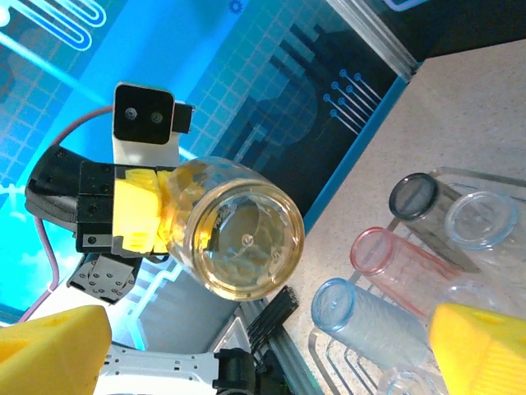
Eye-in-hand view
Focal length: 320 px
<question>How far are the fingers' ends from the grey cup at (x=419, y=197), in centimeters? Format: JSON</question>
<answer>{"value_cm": 31.8}</answer>
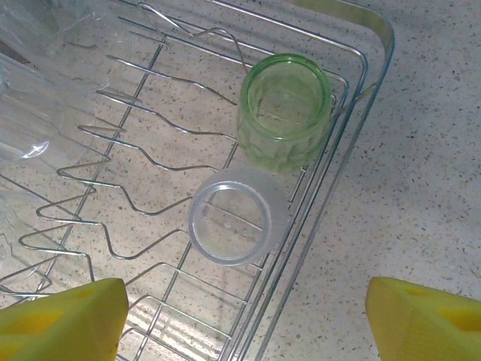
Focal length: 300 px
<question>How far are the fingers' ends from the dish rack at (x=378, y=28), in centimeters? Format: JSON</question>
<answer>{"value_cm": 16.8}</answer>
